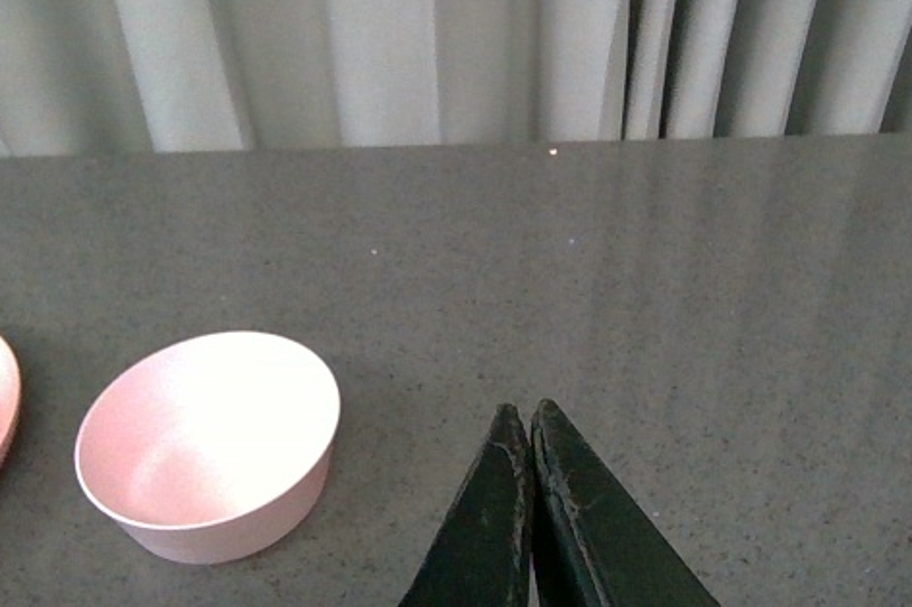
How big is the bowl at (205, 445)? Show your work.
Physical size ≈ 12.2 cm
Opposite edges: (131, 536), (299, 344)
Apparent size = √((299 − 131)² + (536 − 344)²) = 255 px
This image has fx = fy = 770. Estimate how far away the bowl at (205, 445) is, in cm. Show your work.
Distance = focal length × physical size / apparent size = 770 × 12.2 / 255 = 36.8 cm
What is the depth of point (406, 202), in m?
0.63
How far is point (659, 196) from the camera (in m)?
0.64
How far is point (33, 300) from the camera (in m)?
0.52
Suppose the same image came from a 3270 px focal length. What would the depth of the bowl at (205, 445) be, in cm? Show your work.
Distance = focal length × physical size / apparent size = 3270 × 12.2 / 255 = 156.4 cm
